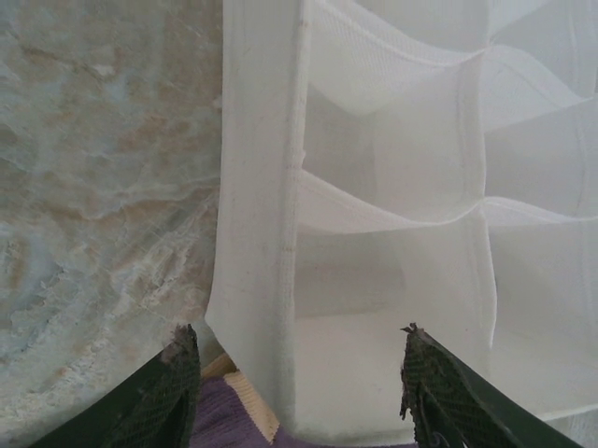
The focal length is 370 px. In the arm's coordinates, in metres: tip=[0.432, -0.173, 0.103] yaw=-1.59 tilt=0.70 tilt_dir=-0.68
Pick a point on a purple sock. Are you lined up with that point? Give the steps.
Purple sock: pixel (224, 420)
Where the gripper would land, going straight down: (229, 311)
Error right in the picture ~ 0.002 m
Error up in the picture ~ -0.051 m
Picture right, in the arm's axes = (cos(yaw), sin(yaw)) = (cos(-1.59), sin(-1.59)) = (-0.019, -1.000)
Picture up, in the arm's axes = (-sin(yaw), cos(yaw)) = (1.000, -0.019)
Move = error right * picture right + error up * picture up = 0.002 * (-0.019, -1.000) + (-0.051) * (1.000, -0.019) = (-0.051, -0.001) m
Target = tip + move = (0.432, -0.173) + (-0.051, -0.001) = (0.381, -0.174) m
Distance to move = sqrt((-0.051)**2 + (-0.001)**2) = 0.051 m
Lined up (within 0.02 m)? 0.051 >= 0.02, so no
